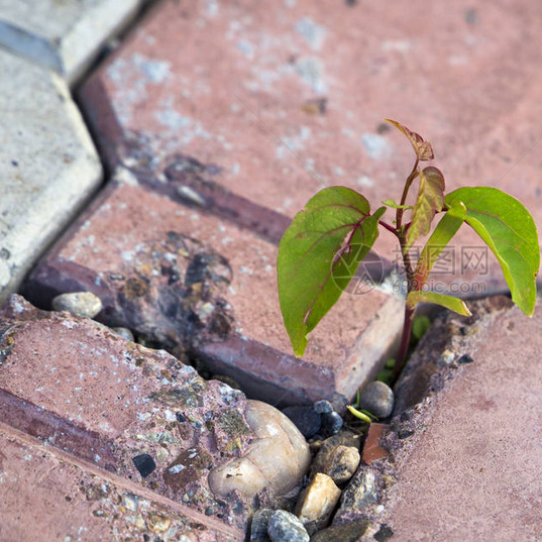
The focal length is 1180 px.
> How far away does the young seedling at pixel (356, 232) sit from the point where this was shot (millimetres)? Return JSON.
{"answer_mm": 274}
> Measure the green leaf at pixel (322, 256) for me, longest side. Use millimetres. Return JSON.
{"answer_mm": 40}
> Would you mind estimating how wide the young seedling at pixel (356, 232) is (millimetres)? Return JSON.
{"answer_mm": 59}
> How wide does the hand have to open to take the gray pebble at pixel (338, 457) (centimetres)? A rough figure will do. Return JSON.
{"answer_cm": 1}
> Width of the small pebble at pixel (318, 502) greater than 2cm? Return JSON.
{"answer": false}
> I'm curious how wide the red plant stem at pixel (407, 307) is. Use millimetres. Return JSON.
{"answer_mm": 2}
